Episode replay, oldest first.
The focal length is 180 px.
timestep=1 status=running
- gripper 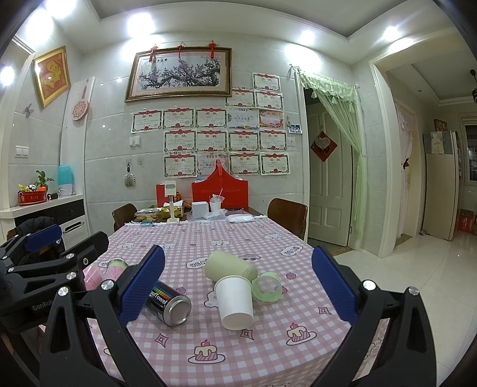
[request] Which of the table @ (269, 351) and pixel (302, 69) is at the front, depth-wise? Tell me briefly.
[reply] That's the table @ (269, 351).
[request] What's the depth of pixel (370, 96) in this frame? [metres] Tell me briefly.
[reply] 1.57 m from the camera.
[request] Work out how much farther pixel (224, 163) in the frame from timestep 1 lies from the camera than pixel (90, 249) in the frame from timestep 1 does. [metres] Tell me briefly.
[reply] Close to 1.42 m.
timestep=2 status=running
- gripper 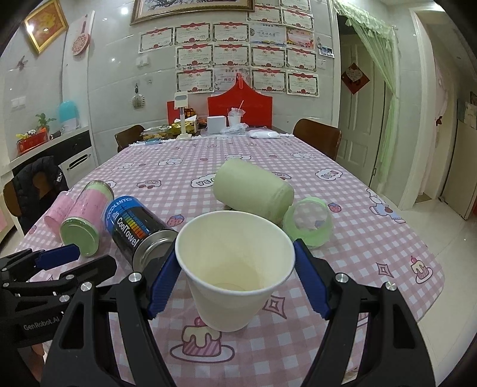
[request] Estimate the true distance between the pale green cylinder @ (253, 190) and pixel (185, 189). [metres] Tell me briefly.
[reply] Best guess: 0.19 m.
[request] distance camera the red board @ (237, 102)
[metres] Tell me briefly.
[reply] Close to 1.04 m.
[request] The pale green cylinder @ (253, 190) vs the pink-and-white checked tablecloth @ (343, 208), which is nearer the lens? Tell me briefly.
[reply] Should be the pale green cylinder.
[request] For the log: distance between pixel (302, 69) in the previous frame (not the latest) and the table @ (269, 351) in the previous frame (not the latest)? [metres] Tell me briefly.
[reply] 2.21 m
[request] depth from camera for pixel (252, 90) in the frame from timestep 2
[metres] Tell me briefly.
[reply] Roughly 1.01 m from the viewpoint.
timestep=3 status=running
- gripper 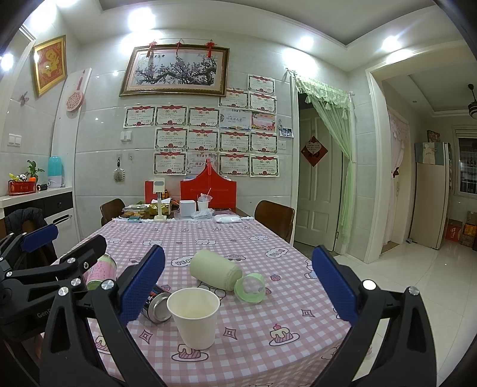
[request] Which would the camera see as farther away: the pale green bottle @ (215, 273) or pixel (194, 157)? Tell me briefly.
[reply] Pixel (194, 157), by depth.
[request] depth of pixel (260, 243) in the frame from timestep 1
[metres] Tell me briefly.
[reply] About 0.67 m from the camera.
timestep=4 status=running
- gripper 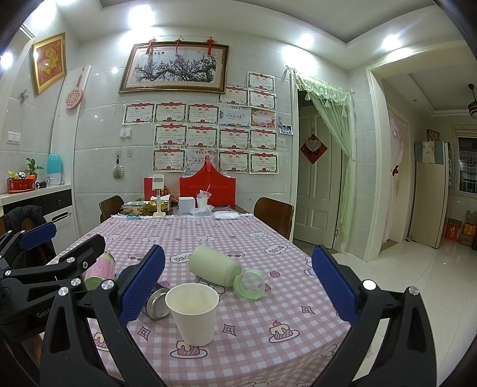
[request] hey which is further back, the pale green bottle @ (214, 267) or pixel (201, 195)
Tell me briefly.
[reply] It's pixel (201, 195).
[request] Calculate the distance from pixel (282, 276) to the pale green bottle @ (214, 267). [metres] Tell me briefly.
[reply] Around 0.18 m.
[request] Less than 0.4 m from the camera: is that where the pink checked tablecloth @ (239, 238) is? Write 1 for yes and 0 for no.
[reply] 0
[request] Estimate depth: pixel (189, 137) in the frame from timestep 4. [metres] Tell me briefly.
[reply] 1.44 m from the camera.
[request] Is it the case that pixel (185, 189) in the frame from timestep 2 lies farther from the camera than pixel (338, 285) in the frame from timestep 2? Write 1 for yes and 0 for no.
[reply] 1
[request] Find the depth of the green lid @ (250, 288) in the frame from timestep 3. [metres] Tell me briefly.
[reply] Maybe 0.38 m.
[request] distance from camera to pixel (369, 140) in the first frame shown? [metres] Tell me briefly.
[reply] 1.74 m.
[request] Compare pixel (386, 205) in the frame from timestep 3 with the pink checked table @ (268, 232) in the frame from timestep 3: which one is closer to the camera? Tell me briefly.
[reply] The pink checked table @ (268, 232) in the frame from timestep 3, I think.
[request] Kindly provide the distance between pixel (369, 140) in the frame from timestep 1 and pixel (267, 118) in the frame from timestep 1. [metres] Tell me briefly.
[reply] Around 1.34 m, point to point.
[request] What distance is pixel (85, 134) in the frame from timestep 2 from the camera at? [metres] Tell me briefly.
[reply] I'd estimate 1.09 m.
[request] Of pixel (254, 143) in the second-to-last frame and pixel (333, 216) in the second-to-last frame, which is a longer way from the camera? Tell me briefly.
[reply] Pixel (333, 216) in the second-to-last frame is further away.
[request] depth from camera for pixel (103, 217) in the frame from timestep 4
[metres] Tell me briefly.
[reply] Estimated at 0.83 m.
